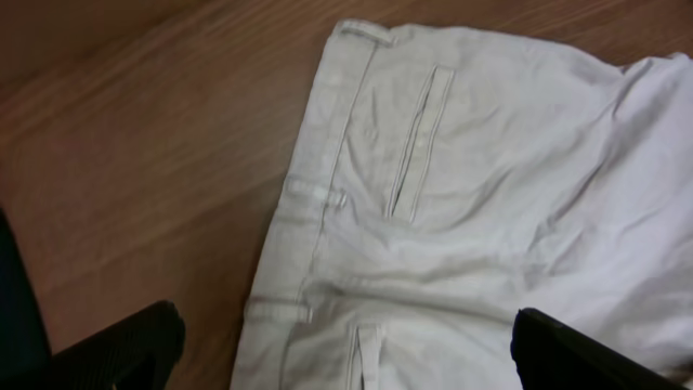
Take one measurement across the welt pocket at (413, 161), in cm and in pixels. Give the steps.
Real span ~ 14.7 cm
Edges: (398, 219), (440, 66)
Span in pixels = sqrt((440 - 398)**2 + (219 - 66)**2) = 159 px
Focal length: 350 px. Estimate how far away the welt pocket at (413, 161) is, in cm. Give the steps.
Depth = focal length * real span / span in pixels = 350 * 14.7 / 159 = 32.4 cm
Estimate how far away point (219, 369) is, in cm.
28.8
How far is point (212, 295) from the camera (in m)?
0.29
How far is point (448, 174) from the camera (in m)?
0.32
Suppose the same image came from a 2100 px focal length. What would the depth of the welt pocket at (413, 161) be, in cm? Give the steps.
Depth = focal length * real span / span in pixels = 2100 * 14.7 / 159 = 194.2 cm
